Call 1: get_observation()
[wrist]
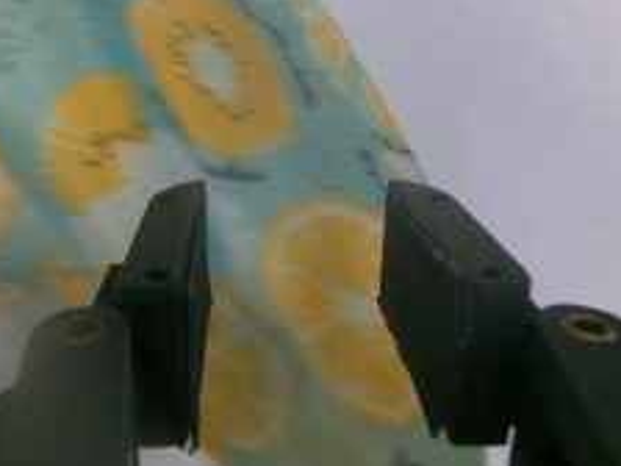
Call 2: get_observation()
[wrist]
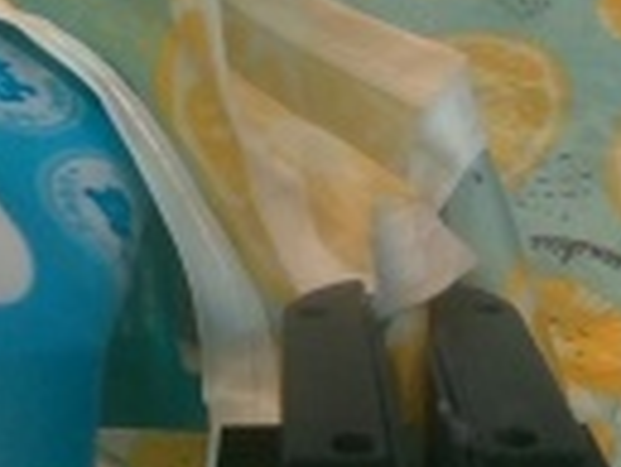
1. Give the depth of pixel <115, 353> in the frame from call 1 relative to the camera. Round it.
7 cm
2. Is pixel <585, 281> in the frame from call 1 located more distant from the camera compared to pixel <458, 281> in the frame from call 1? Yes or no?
Yes
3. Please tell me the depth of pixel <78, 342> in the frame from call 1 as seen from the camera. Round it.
7 cm
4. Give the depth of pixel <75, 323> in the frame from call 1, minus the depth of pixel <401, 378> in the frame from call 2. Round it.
-4 cm
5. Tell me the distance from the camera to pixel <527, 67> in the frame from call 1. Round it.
38 cm
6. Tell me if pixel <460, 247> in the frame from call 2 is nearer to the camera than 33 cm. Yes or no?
Yes
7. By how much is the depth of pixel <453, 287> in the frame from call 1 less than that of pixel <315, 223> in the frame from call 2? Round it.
6 cm
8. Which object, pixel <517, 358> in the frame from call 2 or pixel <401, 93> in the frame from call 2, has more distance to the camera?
Pixel <401, 93> in the frame from call 2
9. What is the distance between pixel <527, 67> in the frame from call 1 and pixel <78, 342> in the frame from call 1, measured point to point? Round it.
37 cm
